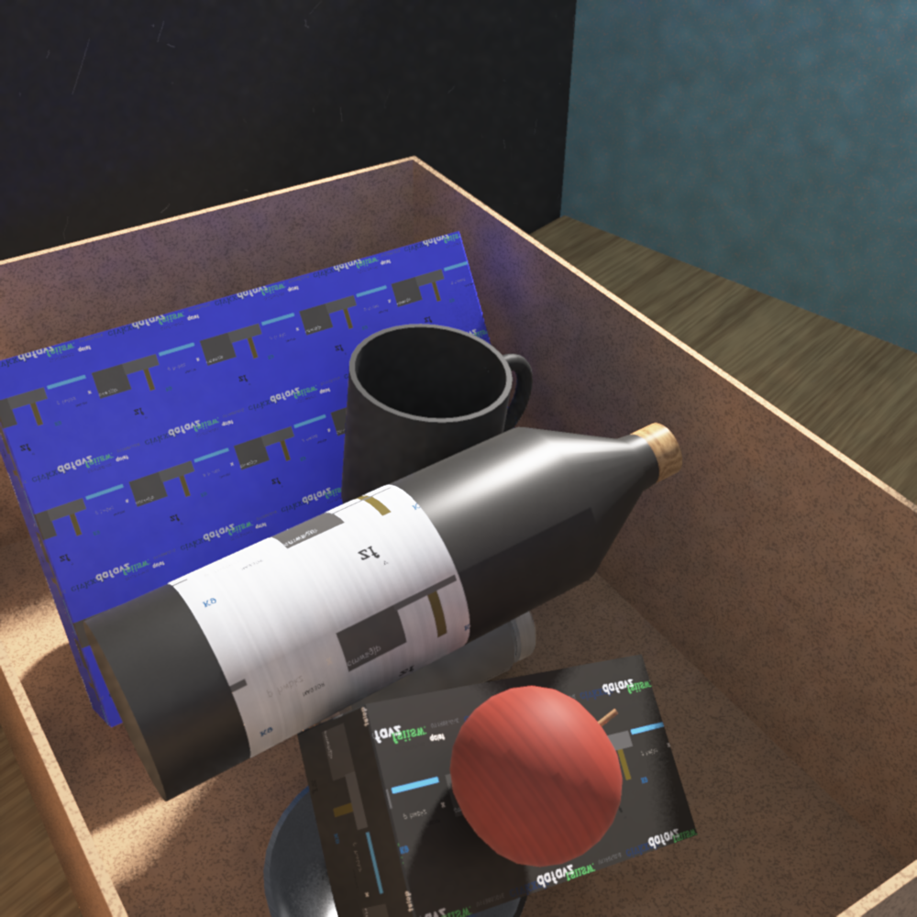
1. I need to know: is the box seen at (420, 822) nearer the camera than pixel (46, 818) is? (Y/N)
Y
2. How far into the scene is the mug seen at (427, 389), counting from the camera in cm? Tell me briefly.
71.0 cm from the camera.
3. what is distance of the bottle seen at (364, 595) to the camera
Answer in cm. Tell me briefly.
Close to 52.5 cm.
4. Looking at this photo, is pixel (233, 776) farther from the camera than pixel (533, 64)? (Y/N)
N
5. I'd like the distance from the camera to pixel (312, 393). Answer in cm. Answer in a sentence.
It's about 71.7 cm away.
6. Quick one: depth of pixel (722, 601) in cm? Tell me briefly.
Approximately 72.0 cm.
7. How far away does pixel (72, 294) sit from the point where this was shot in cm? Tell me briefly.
77.4 cm or so.
